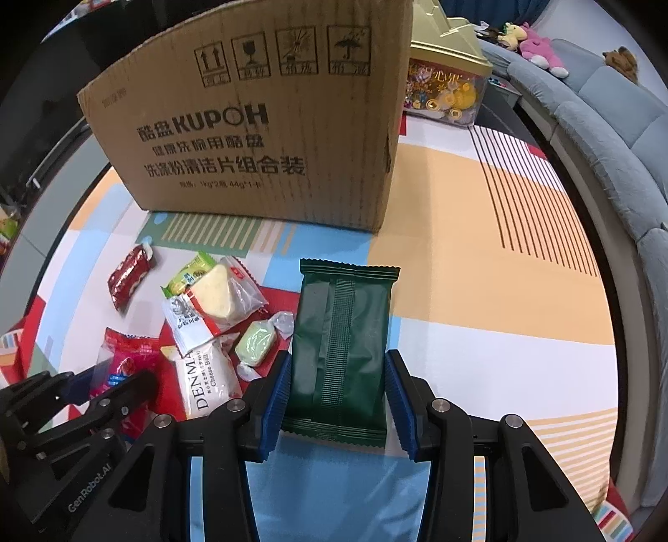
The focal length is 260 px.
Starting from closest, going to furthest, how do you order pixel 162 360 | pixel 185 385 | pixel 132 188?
pixel 185 385 → pixel 162 360 → pixel 132 188

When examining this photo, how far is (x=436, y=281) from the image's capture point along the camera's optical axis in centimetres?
16.1

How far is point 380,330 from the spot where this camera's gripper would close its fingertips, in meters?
0.03

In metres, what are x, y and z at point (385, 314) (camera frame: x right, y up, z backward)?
(0.023, -0.013, -0.123)

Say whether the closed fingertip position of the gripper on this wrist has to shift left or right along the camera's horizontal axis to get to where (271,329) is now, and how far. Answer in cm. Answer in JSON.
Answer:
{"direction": "left", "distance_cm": 3.8}

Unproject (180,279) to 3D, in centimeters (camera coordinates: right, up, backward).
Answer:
(-10.6, 0.5, -15.1)

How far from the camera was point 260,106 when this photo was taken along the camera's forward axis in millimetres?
98

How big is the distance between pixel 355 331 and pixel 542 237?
7.88 inches

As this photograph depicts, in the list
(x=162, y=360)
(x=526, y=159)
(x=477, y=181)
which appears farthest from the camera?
(x=526, y=159)

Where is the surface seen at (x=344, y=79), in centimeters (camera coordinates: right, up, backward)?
(0.3, 8.6, -8.1)

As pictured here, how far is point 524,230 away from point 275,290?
0.696ft

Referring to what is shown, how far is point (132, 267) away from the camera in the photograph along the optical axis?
0.514ft

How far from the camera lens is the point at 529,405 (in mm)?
119

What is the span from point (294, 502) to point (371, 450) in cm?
5.4

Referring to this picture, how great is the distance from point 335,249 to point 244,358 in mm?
92

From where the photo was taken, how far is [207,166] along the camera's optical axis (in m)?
0.14

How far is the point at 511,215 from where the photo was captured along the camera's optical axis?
0.615ft

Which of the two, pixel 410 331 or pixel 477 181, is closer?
pixel 410 331

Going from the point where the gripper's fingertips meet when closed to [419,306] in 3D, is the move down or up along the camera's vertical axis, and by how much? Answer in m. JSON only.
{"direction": "up", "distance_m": 0.024}

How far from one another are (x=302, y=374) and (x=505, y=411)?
125 mm

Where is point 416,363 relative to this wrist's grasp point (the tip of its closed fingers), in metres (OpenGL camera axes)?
(0.044, -0.007, -0.009)

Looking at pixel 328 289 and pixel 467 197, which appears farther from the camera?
pixel 467 197

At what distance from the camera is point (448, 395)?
0.422ft

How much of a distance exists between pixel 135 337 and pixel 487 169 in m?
0.34

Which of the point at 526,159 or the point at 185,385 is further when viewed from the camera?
the point at 526,159

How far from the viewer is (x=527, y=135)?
0.27 meters

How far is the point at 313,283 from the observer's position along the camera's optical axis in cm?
13.0
